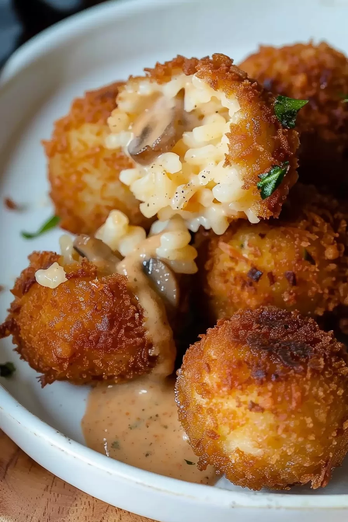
### Grasp planning: width of the arancini ball at x=203, y=144, in meters?
About 0.042 m

### Check the length of the green parsley garnish at x=42, y=228. Give it in meters.
About 0.013 m

### Depth reading at the green parsley garnish at x=42, y=228, in meters?
About 0.250 m

### Please work out how wide the mushroom slice at x=158, y=129 is. Give it in meters.
About 0.012 m

### Actual length of the mushroom slice at x=158, y=129, please. Give it in meters.
About 0.022 m

### How much distance lies between the arancini ball at x=203, y=144 and the mushroom slice at x=158, y=129, point to point, in meters?
About 0.013 m

